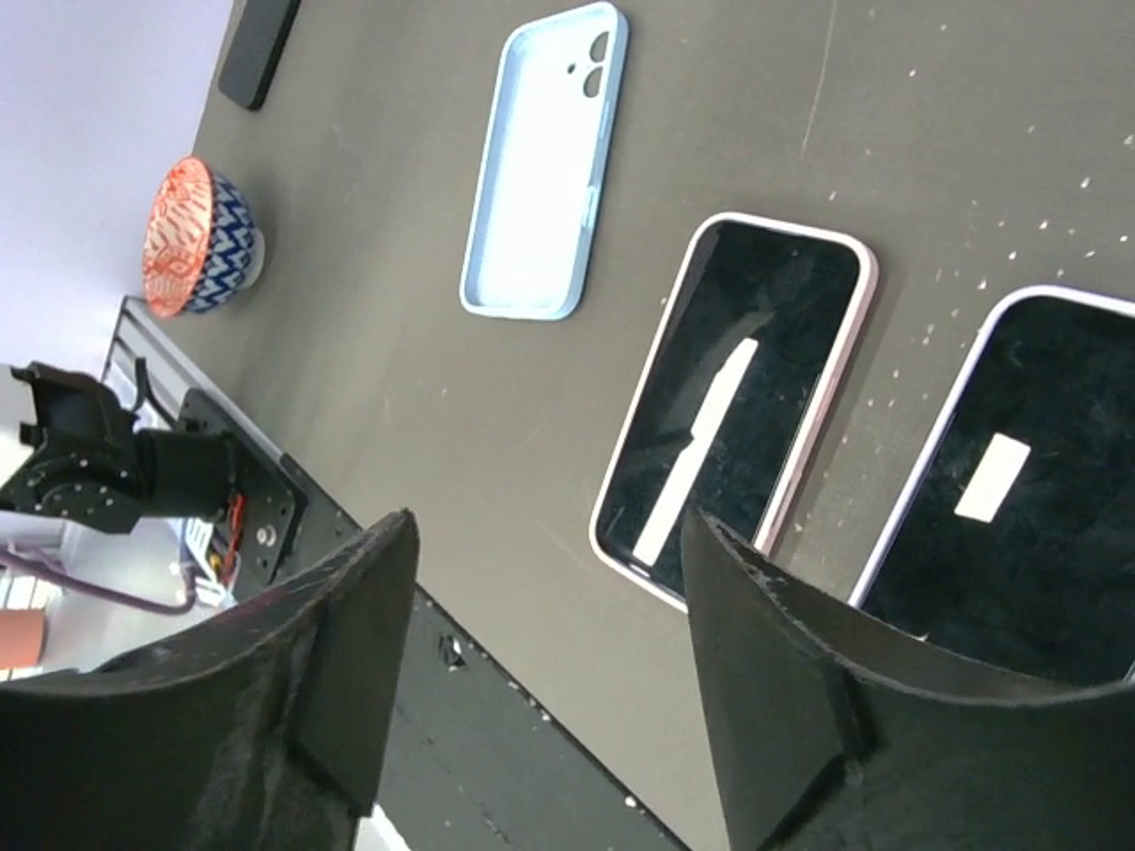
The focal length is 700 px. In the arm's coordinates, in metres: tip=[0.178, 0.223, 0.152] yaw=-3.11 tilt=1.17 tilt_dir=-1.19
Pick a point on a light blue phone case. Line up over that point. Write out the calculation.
Light blue phone case: at (561, 62)
Going straight down, the gripper lands at: (793, 537)
Offset right in the image: about -0.100 m
Offset up in the image: about 0.237 m
Image right, in the arm's axes = (cos(yaw), sin(yaw)) = (cos(-3.11), sin(-3.11)) = (-1.000, -0.032)
Image up, in the arm's axes = (-sin(yaw), cos(yaw)) = (0.032, -1.000)
Move = offset right * image right + offset up * image up = -0.100 * (-1.000, -0.032) + 0.237 * (0.032, -1.000) = (0.108, -0.234) m
Target = tip + move = (0.178, 0.223) + (0.108, -0.234) = (0.286, -0.011) m
Distance to move = sqrt(0.108^2 + (-0.234)^2) = 0.258 m
Lined up before the move (within 0.02 m)? 0.258 >= 0.02, so no
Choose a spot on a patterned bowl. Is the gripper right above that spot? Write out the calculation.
Patterned bowl: at (203, 256)
Going straight down, the gripper lands at: (793, 537)
Offset right in the image: about -0.372 m
Offset up in the image: about 0.192 m
Image right, in the arm's axes = (cos(yaw), sin(yaw)) = (cos(-3.11), sin(-3.11)) = (-1.000, -0.032)
Image up, in the arm's axes = (-sin(yaw), cos(yaw)) = (0.032, -1.000)
Move = offset right * image right + offset up * image up = -0.372 * (-1.000, -0.032) + 0.192 * (0.032, -1.000) = (0.378, -0.180) m
Target = tip + move = (0.178, 0.223) + (0.378, -0.180) = (0.556, 0.043) m
Distance to move = sqrt(0.378^2 + (-0.180)^2) = 0.419 m
Lined up (within 0.02 m)? 0.419 >= 0.02, so no
